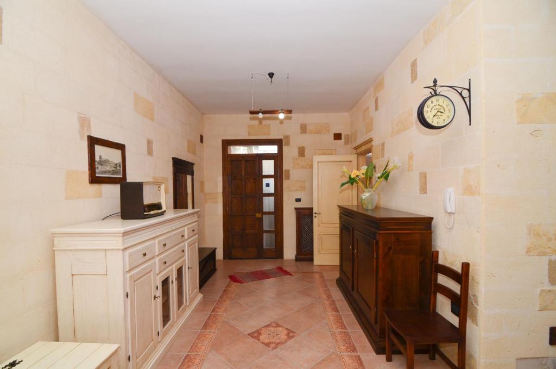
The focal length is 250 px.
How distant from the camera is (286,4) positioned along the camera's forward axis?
2.11 meters

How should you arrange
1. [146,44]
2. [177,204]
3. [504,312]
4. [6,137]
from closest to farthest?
[6,137] < [504,312] < [146,44] < [177,204]

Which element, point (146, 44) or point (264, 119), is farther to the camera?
point (264, 119)

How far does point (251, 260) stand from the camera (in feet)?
17.4

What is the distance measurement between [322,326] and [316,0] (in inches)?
125

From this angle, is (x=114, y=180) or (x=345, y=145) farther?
(x=345, y=145)

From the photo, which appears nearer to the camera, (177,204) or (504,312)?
(504,312)

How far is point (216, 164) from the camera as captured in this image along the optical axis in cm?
539

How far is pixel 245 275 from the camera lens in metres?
4.35

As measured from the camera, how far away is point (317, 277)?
4242 millimetres

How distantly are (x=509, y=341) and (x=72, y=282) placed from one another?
308cm

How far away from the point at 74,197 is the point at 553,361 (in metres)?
3.73

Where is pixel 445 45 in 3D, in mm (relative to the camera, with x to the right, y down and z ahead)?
(1437, -1187, 2133)

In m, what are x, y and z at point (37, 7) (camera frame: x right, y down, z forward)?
(-1.64, -1.20, 1.69)

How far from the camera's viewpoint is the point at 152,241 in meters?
2.16

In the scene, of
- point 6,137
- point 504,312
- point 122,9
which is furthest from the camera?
point 122,9

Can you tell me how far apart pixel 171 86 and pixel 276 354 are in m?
3.79

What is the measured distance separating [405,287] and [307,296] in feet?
5.20

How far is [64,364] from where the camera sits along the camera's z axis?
134 centimetres

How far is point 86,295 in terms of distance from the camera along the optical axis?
5.65 ft

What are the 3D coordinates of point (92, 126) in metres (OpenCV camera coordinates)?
(-1.61, -0.50, 2.16)

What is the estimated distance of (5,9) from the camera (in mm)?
1489

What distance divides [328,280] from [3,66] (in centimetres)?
428
